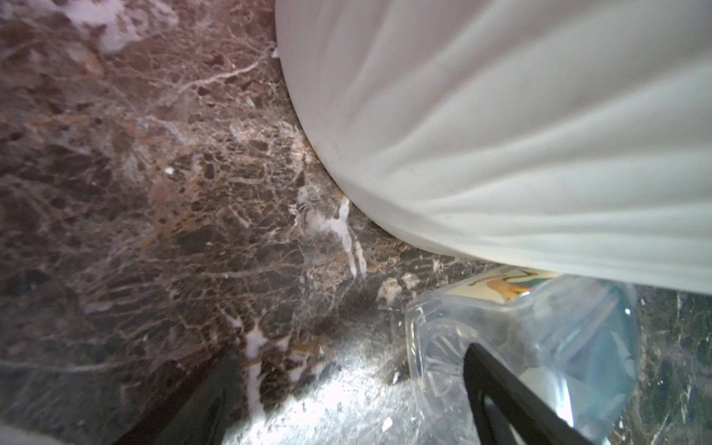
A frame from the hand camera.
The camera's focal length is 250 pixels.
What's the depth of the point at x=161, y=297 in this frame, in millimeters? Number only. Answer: 91
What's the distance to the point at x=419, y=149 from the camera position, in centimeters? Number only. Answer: 6.1
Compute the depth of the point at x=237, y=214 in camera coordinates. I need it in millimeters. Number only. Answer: 104
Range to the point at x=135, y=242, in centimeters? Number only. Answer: 8.9
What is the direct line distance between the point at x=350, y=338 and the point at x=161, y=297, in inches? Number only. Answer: 3.1
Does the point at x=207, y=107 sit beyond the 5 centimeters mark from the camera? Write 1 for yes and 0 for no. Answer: 1
